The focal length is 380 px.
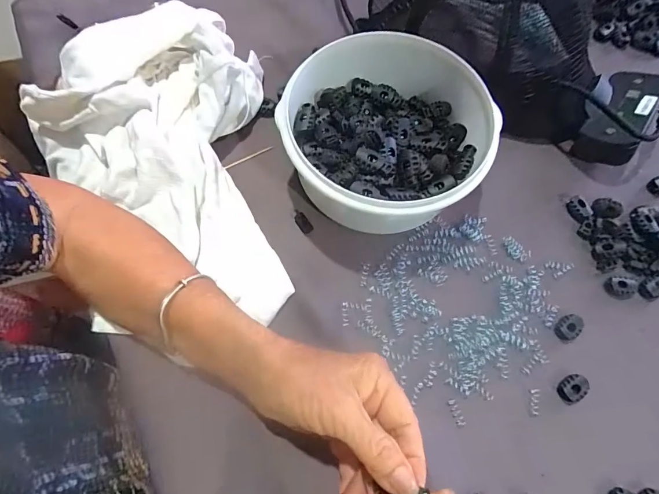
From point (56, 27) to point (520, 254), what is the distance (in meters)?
0.51

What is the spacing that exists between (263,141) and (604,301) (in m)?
0.33

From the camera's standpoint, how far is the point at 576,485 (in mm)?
270

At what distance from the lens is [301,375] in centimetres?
22.7

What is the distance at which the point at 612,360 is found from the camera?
30.3 cm

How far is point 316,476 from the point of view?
27.0cm

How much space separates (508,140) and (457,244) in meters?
0.12

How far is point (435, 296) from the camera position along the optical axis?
315mm

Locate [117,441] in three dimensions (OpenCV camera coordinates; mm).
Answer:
(-151, 139, 274)

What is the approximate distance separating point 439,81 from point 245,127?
0.18m

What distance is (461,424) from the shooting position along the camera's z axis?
283mm

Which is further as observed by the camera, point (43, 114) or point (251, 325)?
point (43, 114)

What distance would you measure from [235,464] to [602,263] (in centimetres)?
33.7

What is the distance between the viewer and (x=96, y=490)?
230mm

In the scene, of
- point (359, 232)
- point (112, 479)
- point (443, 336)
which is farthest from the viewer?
point (359, 232)

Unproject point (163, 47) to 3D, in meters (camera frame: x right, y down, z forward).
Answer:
(-0.147, -0.176, 0.339)

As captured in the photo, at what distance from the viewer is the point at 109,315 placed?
0.28 metres

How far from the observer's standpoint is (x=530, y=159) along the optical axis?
14.30 inches

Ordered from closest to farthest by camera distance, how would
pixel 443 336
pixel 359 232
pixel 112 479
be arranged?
pixel 112 479 → pixel 443 336 → pixel 359 232

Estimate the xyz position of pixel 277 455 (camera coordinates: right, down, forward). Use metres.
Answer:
(-0.038, 0.150, 0.275)

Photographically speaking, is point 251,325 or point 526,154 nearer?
point 251,325

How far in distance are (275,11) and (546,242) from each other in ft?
1.29

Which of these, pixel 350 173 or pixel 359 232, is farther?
pixel 359 232
